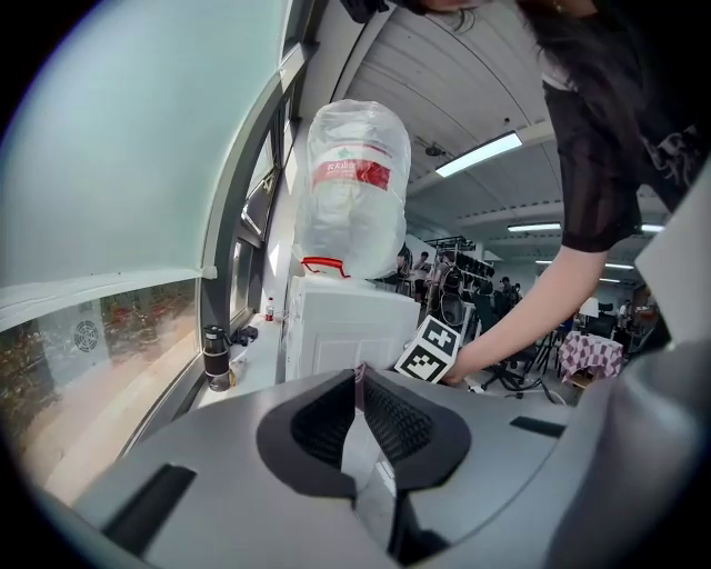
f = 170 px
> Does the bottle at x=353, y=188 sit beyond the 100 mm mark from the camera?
yes
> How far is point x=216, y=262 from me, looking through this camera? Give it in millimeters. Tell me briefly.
Point x=216, y=262 is at a depth of 581 mm.
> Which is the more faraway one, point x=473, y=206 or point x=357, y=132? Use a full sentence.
Comparing point x=357, y=132 and point x=473, y=206, the more distant object is point x=473, y=206.
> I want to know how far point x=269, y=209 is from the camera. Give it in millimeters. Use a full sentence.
The distance between the camera and point x=269, y=209 comes out to 1393 mm.
